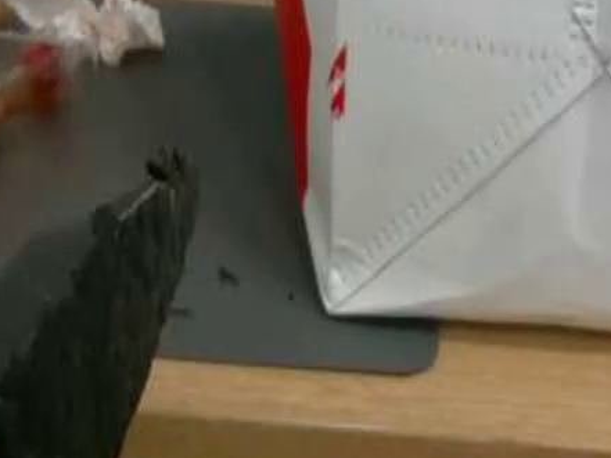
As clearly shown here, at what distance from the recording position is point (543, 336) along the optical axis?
0.288 meters

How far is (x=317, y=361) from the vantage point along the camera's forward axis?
0.277 m

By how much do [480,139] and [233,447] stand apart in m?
0.128

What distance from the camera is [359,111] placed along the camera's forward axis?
0.878 feet

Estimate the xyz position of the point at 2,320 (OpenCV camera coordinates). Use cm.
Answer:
(-3.4, 0.8, 8.6)

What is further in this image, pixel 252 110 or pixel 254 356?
pixel 252 110

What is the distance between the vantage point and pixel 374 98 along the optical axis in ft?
0.867

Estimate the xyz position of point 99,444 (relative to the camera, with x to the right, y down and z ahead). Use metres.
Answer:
(-0.026, 0.021, 0.095)

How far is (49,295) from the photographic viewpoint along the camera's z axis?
3.48 inches

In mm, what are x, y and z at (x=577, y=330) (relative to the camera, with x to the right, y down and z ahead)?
(122, 35, 291)

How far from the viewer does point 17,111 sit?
0.430 metres

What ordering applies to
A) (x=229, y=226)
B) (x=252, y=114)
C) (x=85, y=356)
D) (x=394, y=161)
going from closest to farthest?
(x=85, y=356), (x=394, y=161), (x=229, y=226), (x=252, y=114)

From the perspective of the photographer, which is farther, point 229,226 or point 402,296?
point 229,226

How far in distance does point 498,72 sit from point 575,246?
2.53 inches

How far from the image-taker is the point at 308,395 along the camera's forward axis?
0.267 metres

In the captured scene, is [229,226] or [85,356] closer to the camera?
[85,356]

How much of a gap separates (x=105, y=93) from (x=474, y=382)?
11.81 inches

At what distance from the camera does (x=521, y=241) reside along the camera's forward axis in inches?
10.40

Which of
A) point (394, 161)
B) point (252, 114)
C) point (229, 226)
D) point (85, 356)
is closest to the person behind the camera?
point (85, 356)

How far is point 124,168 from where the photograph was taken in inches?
15.46

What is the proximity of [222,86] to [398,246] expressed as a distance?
0.233 m

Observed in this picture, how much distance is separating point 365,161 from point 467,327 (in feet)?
0.242

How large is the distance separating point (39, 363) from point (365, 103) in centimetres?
19.7
